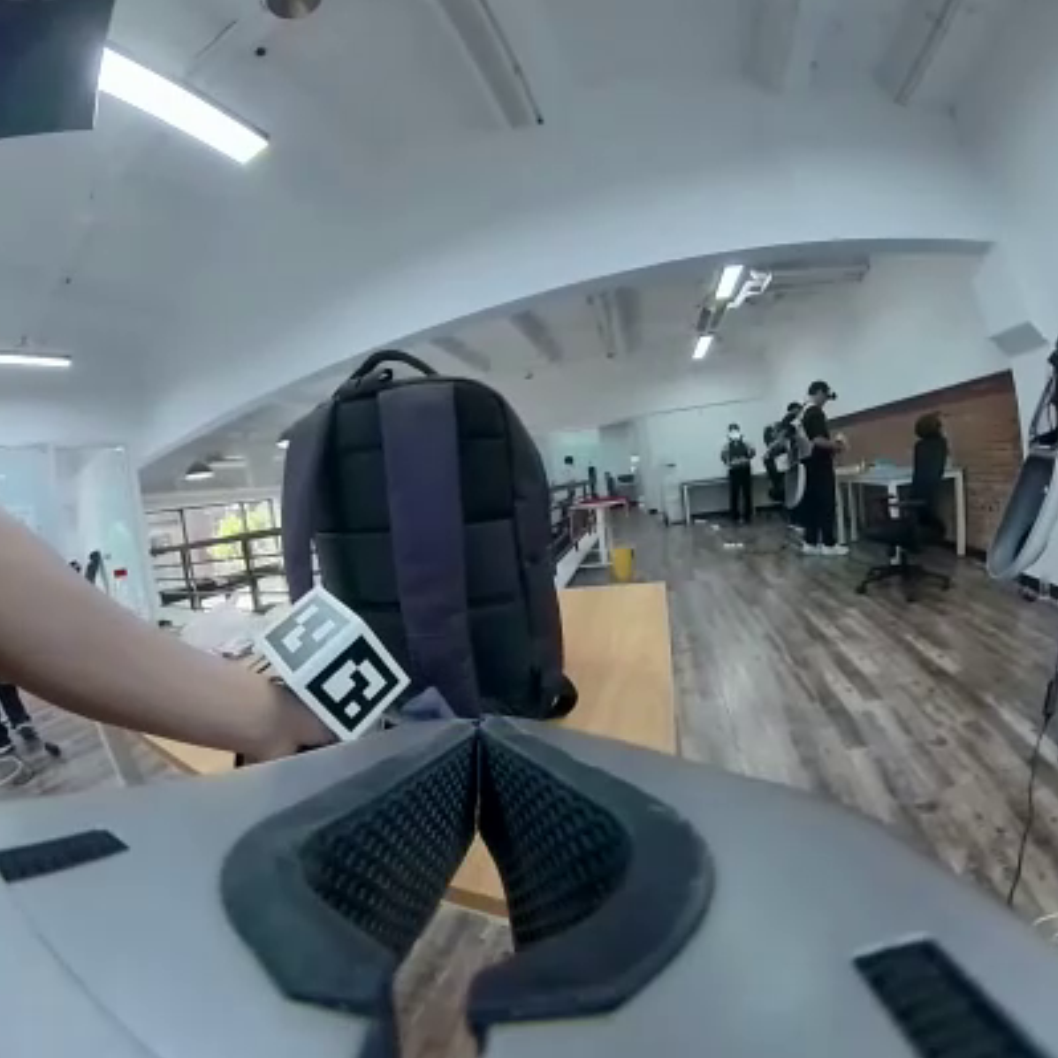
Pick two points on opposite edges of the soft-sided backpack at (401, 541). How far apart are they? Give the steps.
Real size: about 30.4 cm
Opposite edges: (284, 557), (547, 523)
Size in the image = sqrt((547 - 284)^2 + (557 - 523)^2) = 265 px
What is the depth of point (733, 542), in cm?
438.0
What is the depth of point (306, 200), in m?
2.525
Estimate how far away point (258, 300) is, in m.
3.033
